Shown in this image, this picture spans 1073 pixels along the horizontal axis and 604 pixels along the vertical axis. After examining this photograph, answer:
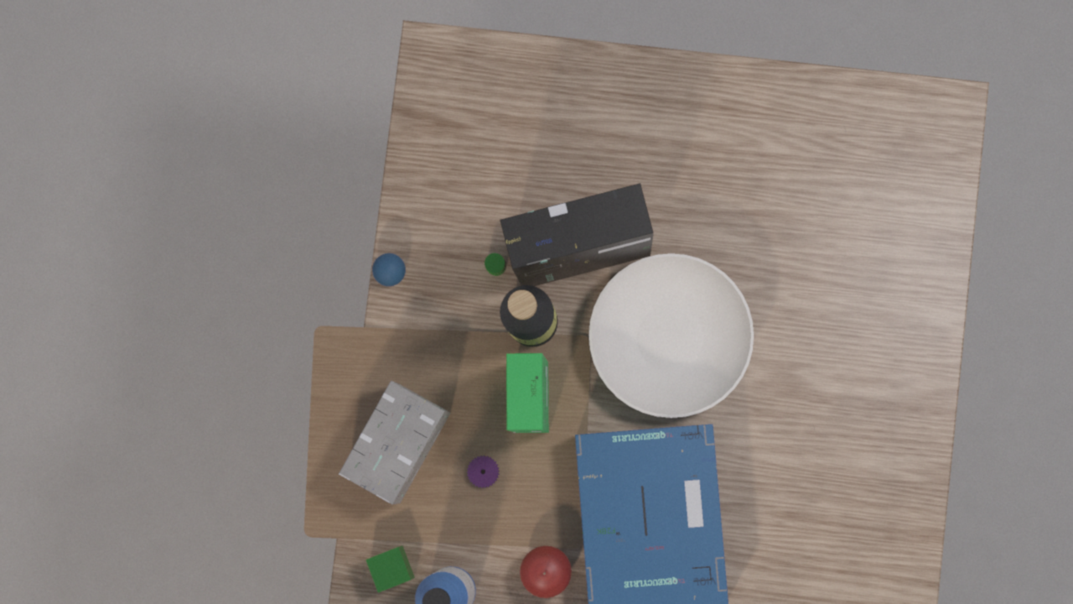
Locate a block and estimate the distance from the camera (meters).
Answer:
[390,569], 2.051 meters

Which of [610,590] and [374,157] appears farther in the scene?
[374,157]

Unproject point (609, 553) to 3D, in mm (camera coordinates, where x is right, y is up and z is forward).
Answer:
(84, -286, 2019)

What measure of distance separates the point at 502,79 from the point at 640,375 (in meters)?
0.395

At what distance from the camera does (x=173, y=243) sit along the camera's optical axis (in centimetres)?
309.0

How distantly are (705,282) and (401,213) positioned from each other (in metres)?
0.374

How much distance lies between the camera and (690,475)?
2023mm

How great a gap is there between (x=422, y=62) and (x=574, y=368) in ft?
1.360

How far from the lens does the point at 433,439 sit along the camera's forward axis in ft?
6.829

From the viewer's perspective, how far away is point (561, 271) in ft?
6.667

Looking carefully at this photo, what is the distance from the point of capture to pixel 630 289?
2.089m

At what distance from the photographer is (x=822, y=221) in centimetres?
210.6

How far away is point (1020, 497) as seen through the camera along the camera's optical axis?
298.0 centimetres

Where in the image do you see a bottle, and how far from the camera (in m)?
(529, 315), 1.877 m

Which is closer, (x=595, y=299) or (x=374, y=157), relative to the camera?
(x=595, y=299)

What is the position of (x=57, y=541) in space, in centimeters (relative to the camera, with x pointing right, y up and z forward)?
(-82.6, -41.2, 305.1)

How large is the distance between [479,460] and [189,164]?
1226mm

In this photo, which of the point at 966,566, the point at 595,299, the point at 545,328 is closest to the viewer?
the point at 545,328

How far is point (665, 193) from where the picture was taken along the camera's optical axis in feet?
6.948
